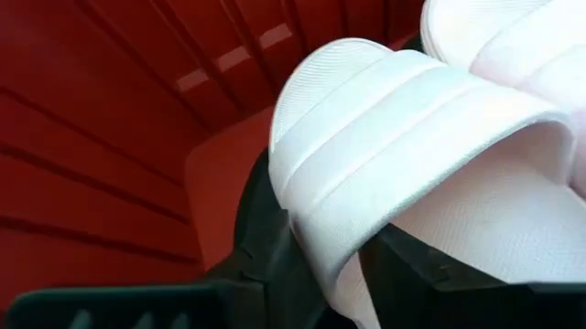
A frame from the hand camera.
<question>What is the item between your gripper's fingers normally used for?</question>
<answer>It is normally worn on the foot as a slipper.</answer>
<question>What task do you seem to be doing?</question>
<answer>Grasping a white slipper</answer>
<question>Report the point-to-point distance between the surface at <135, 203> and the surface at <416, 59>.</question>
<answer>Approximately 16.7 cm</answer>
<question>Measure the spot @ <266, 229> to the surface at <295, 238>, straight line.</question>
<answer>Approximately 1.8 cm</answer>
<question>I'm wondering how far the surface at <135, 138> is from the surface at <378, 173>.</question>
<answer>Approximately 17.2 cm</answer>
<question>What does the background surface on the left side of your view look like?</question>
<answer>It is a red surface with dark parallel lines or grooves running across it.</answer>
